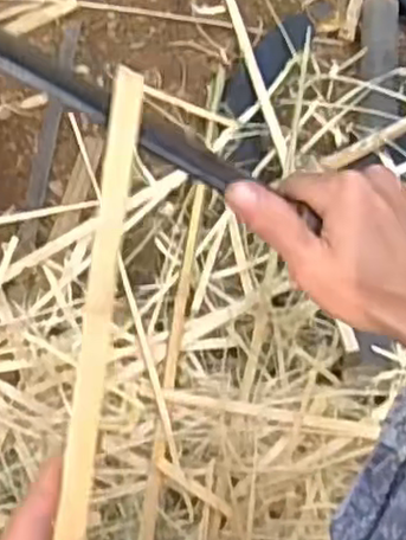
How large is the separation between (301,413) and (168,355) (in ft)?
0.550

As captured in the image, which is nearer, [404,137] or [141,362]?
[141,362]

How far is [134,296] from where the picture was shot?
983mm

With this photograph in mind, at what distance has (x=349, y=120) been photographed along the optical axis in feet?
3.783

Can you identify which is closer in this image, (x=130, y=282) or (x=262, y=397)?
(x=262, y=397)

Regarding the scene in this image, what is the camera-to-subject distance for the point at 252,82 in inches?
45.70

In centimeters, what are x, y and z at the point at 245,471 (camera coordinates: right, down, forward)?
(4.6, 21.4, 85.3)

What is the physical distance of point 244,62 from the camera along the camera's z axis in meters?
1.192

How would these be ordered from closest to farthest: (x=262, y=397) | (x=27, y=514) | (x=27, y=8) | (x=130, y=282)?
(x=27, y=514) → (x=262, y=397) → (x=130, y=282) → (x=27, y=8)

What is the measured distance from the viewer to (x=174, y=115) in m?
1.133

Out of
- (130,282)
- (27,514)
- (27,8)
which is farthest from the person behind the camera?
(27,8)

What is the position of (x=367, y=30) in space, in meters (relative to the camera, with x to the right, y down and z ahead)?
(0.274, -0.399, 1.285)

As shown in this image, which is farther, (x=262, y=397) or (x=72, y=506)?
(x=262, y=397)

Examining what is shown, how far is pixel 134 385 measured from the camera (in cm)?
91.9

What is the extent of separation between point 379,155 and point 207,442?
445 mm

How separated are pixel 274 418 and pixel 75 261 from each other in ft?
1.054

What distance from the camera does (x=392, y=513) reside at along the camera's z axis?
1.551 feet

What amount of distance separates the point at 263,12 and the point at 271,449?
742 mm

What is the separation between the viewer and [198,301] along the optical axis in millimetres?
988

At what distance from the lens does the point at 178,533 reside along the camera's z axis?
829 millimetres

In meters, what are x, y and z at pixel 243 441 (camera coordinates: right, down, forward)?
(0.044, 0.185, 0.872)

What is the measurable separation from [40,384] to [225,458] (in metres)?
0.226

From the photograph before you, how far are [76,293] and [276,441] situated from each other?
1.008 feet
